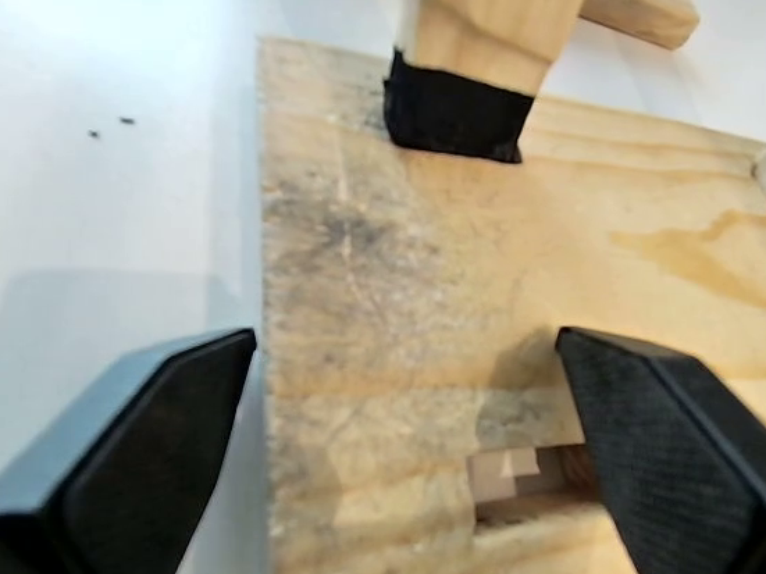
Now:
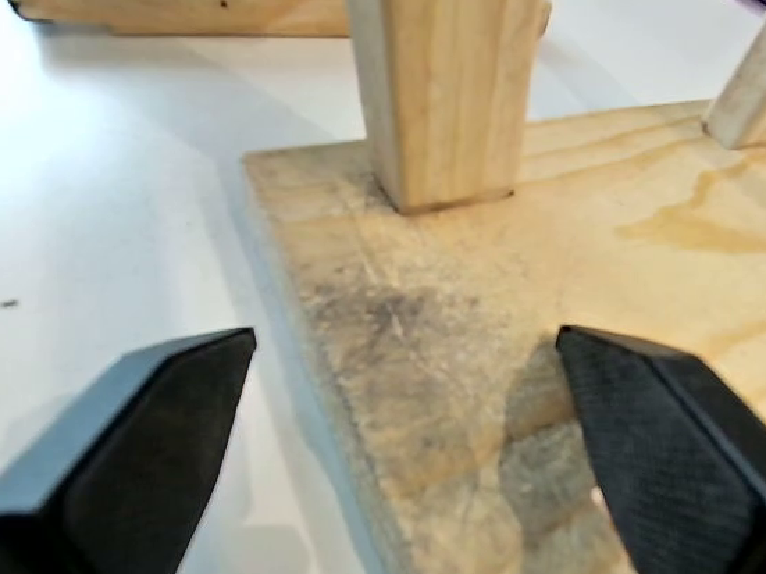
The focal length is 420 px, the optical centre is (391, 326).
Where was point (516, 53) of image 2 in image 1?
moved
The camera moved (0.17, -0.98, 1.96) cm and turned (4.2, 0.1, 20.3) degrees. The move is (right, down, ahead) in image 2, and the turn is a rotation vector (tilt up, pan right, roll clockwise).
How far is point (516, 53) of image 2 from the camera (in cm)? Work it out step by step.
In image 1: it moved, so can't triangulate
Depth by eye: about 11.2 cm
